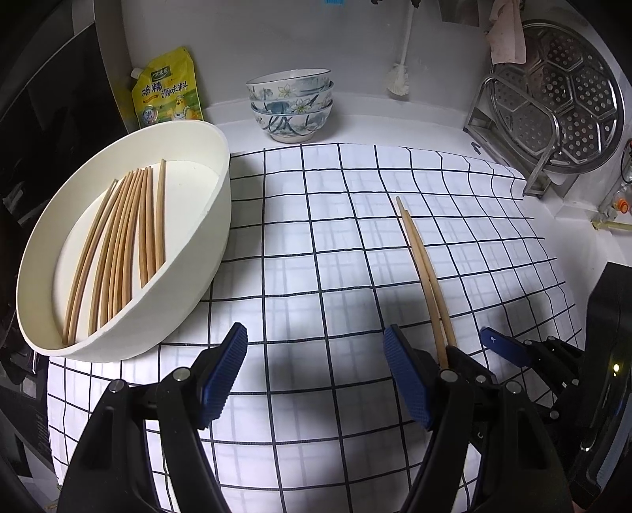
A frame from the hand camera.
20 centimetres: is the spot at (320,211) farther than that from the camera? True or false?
true
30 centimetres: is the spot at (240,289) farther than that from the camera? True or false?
false
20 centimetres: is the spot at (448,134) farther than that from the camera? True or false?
true
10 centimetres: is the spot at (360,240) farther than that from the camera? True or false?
true
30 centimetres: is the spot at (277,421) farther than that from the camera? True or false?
false
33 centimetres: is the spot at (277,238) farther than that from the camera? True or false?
false
